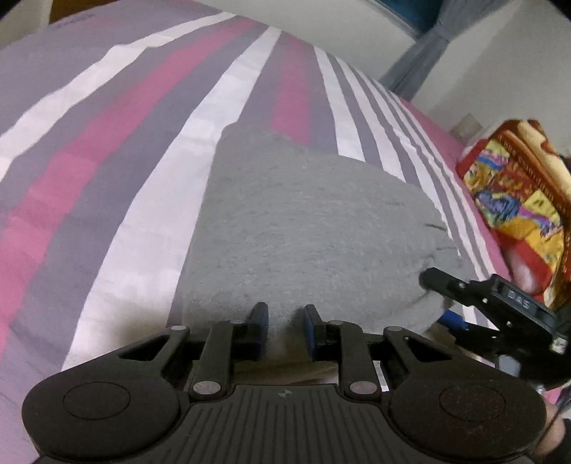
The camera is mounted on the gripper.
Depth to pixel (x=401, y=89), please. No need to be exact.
1.57 m

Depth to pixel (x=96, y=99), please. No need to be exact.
0.23 m

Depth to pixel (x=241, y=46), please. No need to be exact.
0.51 m

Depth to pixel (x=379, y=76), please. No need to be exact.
1.63 m

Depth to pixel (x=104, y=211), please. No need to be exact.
0.16 m

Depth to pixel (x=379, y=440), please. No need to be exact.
0.04 m

